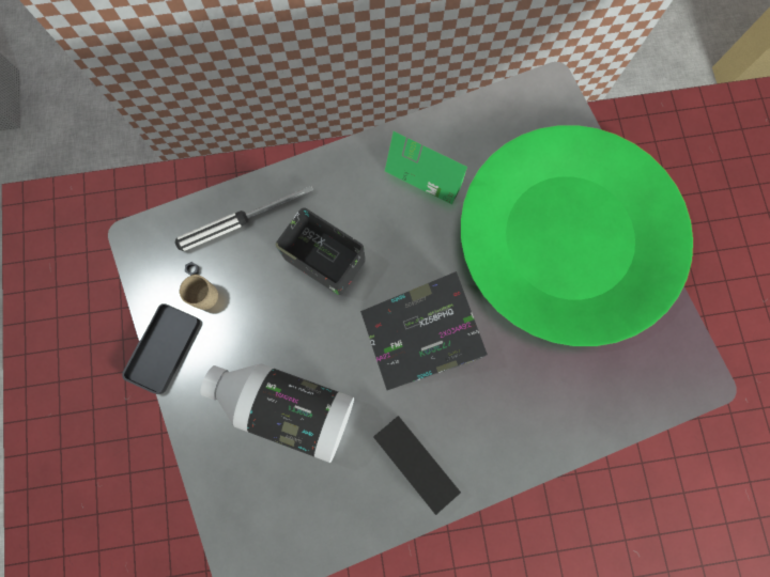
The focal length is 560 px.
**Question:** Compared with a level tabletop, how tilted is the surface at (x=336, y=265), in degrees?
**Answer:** 0°

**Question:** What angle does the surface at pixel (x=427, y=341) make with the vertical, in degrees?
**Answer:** 67°

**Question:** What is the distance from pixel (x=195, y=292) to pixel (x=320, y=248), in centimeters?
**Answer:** 13.6 cm

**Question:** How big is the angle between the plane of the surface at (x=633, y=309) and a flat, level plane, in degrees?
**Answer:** 24°

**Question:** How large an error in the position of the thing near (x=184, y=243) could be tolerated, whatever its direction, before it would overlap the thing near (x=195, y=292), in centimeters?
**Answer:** 3.6 cm

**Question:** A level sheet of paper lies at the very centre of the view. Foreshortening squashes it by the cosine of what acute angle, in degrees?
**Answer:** 12°

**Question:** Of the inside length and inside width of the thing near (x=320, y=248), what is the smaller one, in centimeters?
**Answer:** 4.5 cm

